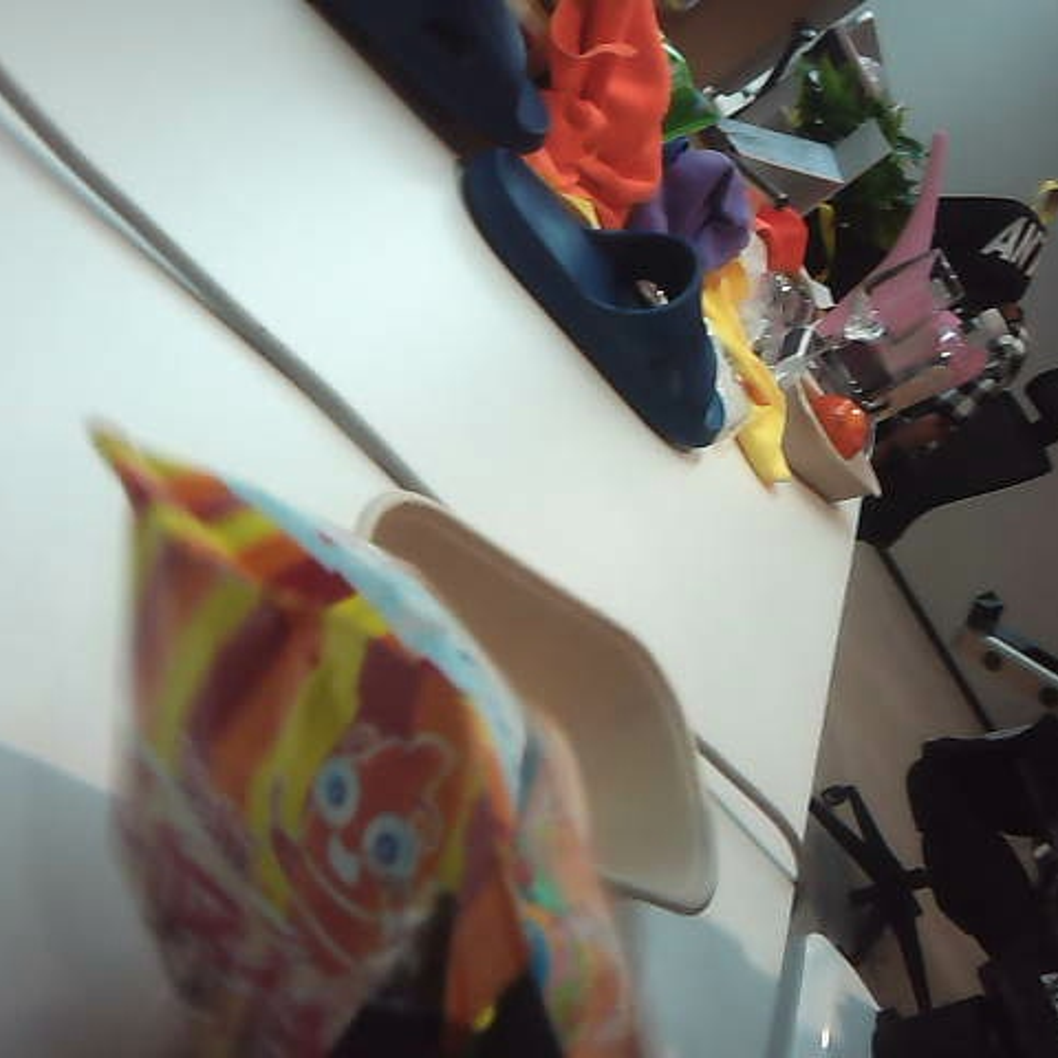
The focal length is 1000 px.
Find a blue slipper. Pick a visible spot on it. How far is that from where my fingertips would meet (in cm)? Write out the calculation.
Where the fingertips would meet: at (465, 932), depth: about 9.5 cm
Blue slipper: at (600, 298), depth: about 66.7 cm
Forward = object depth - fingertip depth = 66.7 - 9.5 = 57.2 cm
Right of the fingertips: about 3.4 cm
Down from the fingertips: about -19.4 cm
Straight-line distance = sqrt(forward^2 + right^2 + down^2) = sqrt(57.2^2 + 3.4^2 + (-19.4)^2) = 60.5 cm
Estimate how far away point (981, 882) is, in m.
2.409
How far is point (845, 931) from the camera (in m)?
2.552
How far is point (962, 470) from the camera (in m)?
3.304
